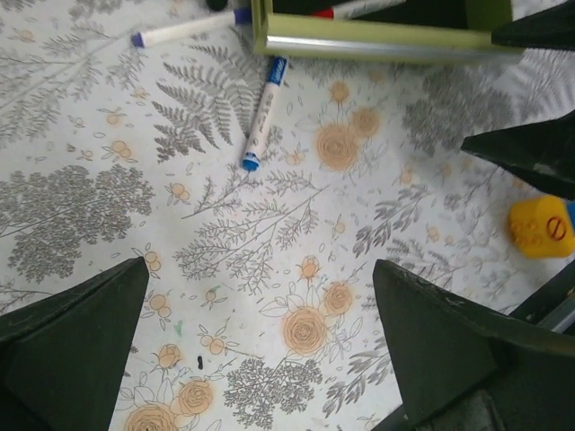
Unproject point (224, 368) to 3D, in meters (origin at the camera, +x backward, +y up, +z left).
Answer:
(-0.315, -0.127, 0.053)

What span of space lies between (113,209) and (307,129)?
18.7 centimetres

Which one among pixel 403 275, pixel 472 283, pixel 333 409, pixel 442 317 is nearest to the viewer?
pixel 442 317

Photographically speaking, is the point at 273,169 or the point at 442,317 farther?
the point at 273,169

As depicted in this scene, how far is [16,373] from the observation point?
0.225 ft

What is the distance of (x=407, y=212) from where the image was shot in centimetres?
38.5

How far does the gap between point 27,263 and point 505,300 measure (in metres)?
0.442

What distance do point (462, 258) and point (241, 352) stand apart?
23.8cm

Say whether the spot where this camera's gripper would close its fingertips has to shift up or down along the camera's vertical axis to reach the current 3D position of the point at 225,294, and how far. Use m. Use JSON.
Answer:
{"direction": "down", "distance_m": 0.046}

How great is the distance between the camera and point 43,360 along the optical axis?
0.077m

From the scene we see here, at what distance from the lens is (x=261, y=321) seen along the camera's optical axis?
0.330 metres

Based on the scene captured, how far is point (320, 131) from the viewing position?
14.55 inches

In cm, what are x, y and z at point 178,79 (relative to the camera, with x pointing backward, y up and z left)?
(-33.6, 12.0, 9.7)

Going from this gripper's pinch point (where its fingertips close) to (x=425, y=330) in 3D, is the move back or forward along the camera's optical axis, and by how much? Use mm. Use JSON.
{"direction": "back", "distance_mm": 45}

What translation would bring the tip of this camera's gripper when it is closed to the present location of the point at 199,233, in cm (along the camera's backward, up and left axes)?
(-17.5, 0.5, 6.3)

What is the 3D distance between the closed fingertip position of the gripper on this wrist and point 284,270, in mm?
195

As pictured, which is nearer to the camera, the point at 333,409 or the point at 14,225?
the point at 14,225

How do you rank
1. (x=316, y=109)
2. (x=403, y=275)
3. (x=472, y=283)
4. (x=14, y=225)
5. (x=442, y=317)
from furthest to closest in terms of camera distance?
(x=472, y=283), (x=316, y=109), (x=14, y=225), (x=403, y=275), (x=442, y=317)

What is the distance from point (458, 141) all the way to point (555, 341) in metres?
0.377

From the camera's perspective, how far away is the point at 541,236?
0.393m

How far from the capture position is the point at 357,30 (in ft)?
1.010

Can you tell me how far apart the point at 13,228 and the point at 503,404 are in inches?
12.93

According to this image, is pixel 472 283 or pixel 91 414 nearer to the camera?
pixel 91 414

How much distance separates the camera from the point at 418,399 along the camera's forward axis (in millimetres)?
109

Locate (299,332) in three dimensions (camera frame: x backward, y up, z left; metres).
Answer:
(-0.338, -0.102, -0.010)

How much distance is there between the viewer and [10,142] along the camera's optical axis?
11.42 inches

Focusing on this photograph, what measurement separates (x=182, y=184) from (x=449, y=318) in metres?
0.271
